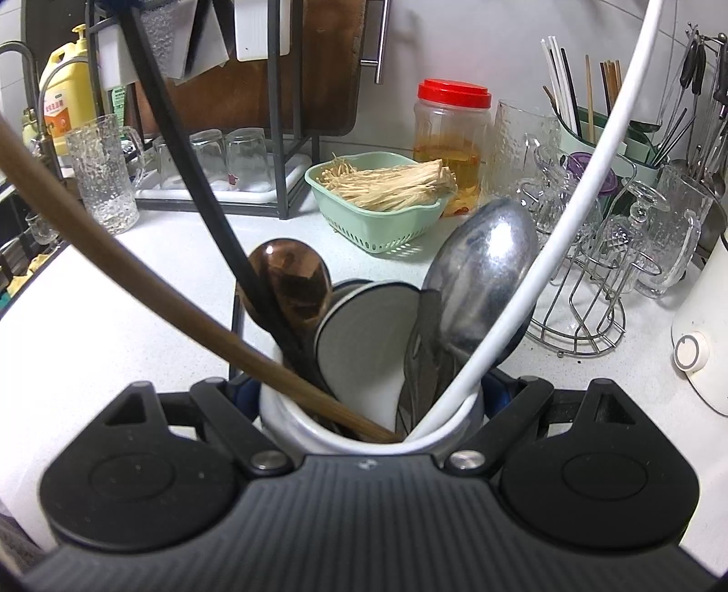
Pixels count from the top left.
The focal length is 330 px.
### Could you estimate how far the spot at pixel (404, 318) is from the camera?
10.3 centimeters

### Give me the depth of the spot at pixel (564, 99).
29.4 centimeters

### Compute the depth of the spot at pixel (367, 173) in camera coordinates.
35.0 centimeters

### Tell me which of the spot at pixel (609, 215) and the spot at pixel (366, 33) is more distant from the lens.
The spot at pixel (366, 33)

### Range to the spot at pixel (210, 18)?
25.7 centimeters

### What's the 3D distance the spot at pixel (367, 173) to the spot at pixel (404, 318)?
27.7 centimeters

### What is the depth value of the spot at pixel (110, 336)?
23.8 centimeters

